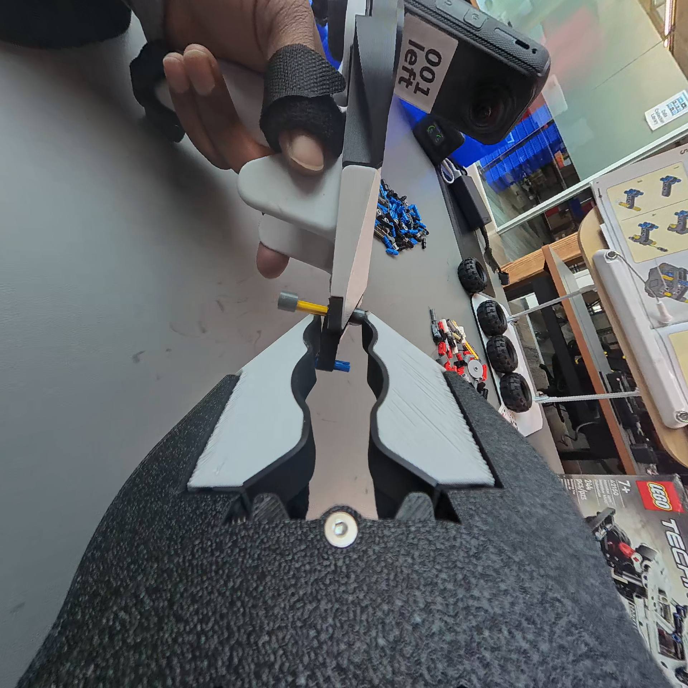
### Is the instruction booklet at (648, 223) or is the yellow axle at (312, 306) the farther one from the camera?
The instruction booklet

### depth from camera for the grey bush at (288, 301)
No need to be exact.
Approx. 13 cm

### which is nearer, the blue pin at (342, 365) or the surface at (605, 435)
The blue pin at (342, 365)

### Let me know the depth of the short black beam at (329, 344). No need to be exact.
Approx. 13 cm

